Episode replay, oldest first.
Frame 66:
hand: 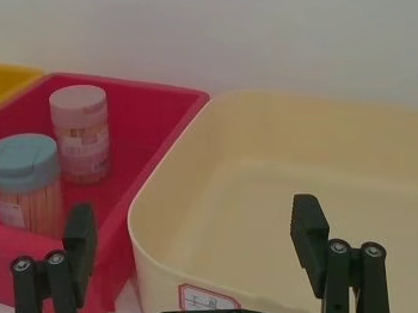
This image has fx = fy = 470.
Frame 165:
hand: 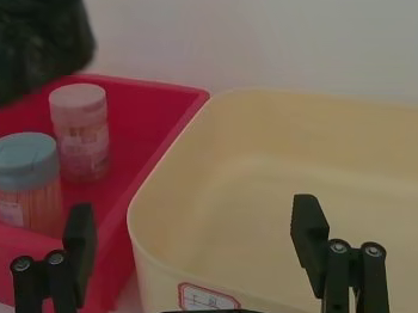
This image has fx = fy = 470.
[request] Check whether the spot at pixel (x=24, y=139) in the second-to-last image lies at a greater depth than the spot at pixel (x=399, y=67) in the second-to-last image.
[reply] No
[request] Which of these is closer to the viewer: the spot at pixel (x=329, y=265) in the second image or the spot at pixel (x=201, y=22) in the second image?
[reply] The spot at pixel (x=329, y=265) in the second image sits closer.
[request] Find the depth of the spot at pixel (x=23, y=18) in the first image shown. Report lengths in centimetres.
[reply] About 54.3 cm.
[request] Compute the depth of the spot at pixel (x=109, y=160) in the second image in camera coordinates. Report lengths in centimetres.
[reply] The camera is 43.5 cm from the spot at pixel (x=109, y=160) in the second image.
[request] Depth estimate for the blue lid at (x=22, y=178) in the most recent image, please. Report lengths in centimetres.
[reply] I'd say 30.5 cm.
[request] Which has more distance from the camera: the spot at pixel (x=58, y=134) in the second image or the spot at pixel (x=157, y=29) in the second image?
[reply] The spot at pixel (x=157, y=29) in the second image, I'd say.
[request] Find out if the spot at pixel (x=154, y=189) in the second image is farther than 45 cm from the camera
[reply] No
